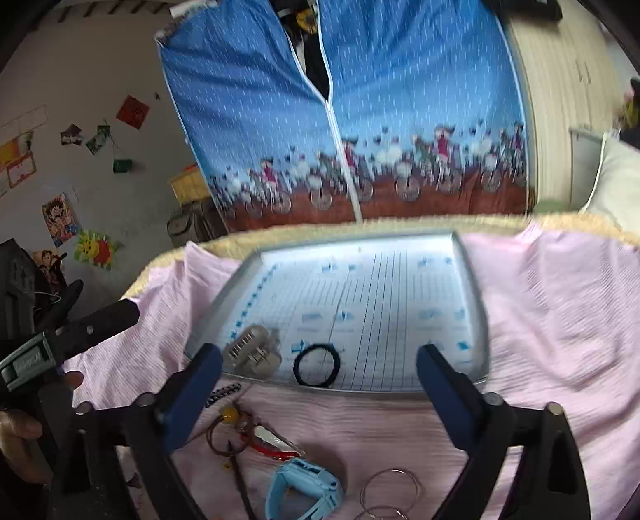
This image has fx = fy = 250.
Q1. How far off is the surface at x=427, y=481 from whoever took this picture? Tell me briefly.
A1. Seen from the camera, the surface at x=427, y=481 lies at a depth of 121mm.

Q2. In terms of distance from the camera, does the surface at x=432, y=296 exceed the surface at x=335, y=406? Reply YES or NO.
A2. YES

Q3. distance from camera to the surface at x=251, y=229? Tell me briefly.
A3. In camera coordinates, the surface at x=251, y=229 has a depth of 1289mm.

Q4. From the camera, how far is the surface at x=315, y=442? Tell me briefly.
A4. The camera is separated from the surface at x=315, y=442 by 183mm.

Q5. What is the distance between the camera and the surface at x=272, y=451? Tell me briefly.
A5. The camera sees the surface at x=272, y=451 at a depth of 176mm.

Q6. dist the surface at x=375, y=395 to the surface at x=251, y=229? Tell me briefly.
A6. The estimated distance from the surface at x=251, y=229 to the surface at x=375, y=395 is 1202mm.

